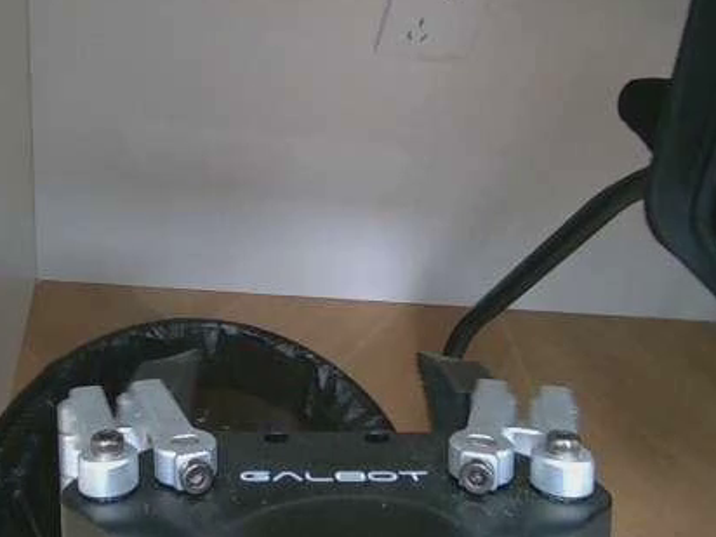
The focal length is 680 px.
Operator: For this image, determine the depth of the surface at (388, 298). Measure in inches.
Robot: 36.2 inches
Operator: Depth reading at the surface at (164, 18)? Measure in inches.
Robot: 22.8 inches
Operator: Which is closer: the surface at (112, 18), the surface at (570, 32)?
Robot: the surface at (112, 18)
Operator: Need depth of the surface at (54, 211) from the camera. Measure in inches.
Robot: 27.8 inches
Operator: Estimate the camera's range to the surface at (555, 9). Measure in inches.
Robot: 26.3 inches
